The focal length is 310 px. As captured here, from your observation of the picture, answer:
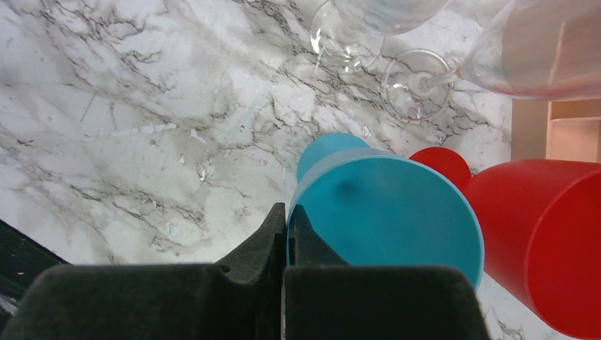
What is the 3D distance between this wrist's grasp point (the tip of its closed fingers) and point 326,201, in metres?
0.03

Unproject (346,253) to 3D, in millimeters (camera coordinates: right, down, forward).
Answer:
(25, 46, 172)

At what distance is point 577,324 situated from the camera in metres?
0.14

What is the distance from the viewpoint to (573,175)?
0.442ft

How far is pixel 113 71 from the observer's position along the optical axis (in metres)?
0.27

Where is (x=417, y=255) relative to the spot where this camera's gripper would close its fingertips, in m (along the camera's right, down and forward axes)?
(0.062, 0.022, 0.000)

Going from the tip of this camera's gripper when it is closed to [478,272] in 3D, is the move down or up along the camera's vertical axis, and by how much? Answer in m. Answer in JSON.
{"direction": "down", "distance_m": 0.020}

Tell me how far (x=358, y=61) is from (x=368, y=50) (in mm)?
13

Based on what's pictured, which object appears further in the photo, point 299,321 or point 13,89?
point 13,89

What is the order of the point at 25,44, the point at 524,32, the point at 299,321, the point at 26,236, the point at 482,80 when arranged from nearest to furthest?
the point at 299,321 → the point at 524,32 → the point at 482,80 → the point at 25,44 → the point at 26,236

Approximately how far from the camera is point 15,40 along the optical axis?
0.874 feet

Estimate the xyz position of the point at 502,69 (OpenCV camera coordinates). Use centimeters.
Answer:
(9.3, -4.8, 14.2)

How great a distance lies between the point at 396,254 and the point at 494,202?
0.198 feet

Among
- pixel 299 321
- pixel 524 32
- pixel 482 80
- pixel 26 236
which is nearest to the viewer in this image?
pixel 299 321

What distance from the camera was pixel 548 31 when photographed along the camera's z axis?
0.11m

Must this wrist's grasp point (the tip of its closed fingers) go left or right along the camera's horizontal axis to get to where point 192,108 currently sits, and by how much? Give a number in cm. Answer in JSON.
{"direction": "left", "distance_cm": 9.5}

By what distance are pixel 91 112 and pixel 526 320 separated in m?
0.48

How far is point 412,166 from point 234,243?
0.21m

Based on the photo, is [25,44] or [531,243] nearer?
[531,243]

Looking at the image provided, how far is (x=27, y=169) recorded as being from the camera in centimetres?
28.2

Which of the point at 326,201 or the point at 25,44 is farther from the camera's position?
the point at 25,44

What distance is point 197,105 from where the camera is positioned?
28.0 cm

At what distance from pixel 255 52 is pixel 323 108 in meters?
0.08

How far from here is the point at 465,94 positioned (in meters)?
0.29

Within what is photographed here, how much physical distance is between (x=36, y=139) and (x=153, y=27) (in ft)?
0.49

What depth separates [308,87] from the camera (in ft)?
0.93

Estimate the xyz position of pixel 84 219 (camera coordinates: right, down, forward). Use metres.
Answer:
(-0.207, 0.045, 0.290)
